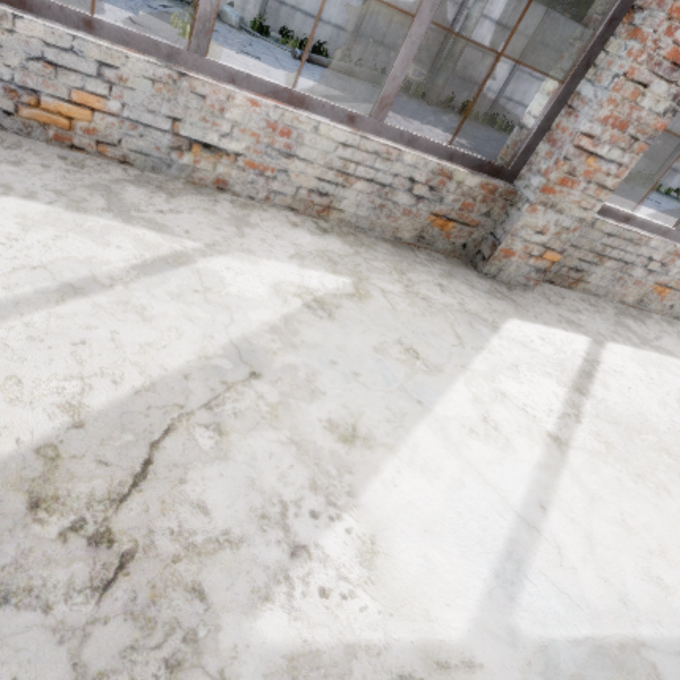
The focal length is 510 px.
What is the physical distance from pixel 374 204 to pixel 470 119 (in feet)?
53.1

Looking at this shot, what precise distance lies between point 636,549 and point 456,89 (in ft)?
61.4

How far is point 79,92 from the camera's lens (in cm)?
296

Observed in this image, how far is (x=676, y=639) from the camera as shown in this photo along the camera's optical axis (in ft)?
7.45

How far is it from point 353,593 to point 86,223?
7.47 ft

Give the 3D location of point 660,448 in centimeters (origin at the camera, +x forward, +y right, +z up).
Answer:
(344, 201, -68)

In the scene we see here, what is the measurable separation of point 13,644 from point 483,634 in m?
1.51

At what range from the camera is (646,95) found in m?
3.60

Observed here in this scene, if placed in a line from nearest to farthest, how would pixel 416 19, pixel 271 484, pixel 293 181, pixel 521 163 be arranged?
1. pixel 271 484
2. pixel 416 19
3. pixel 293 181
4. pixel 521 163

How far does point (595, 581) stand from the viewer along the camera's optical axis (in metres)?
2.32

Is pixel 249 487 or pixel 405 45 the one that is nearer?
pixel 249 487

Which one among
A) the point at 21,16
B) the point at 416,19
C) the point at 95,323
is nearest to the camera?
the point at 95,323

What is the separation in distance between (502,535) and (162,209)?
260cm

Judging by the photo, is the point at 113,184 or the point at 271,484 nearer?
the point at 271,484

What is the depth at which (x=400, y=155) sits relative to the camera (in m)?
3.72

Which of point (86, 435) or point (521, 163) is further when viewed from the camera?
point (521, 163)

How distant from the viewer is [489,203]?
4160 mm

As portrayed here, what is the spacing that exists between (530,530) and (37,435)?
209cm

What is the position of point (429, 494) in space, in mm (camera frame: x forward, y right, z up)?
(2274, 379, -672)

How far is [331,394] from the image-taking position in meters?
2.48

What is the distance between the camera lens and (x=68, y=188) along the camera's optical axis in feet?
9.31

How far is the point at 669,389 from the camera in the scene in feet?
13.8

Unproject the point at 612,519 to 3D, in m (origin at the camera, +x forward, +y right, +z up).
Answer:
(2.69, 1.35, -0.89)
